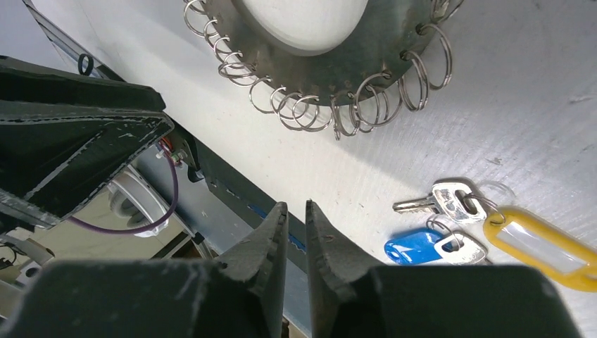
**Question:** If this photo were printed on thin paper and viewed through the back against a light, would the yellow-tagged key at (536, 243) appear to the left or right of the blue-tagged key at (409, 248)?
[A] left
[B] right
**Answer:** [A]

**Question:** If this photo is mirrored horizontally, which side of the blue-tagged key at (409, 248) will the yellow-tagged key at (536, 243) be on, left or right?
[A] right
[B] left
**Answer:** [B]

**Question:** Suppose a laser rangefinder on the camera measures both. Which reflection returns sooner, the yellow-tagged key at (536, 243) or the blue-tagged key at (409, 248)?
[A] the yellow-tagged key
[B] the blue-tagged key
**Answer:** [A]

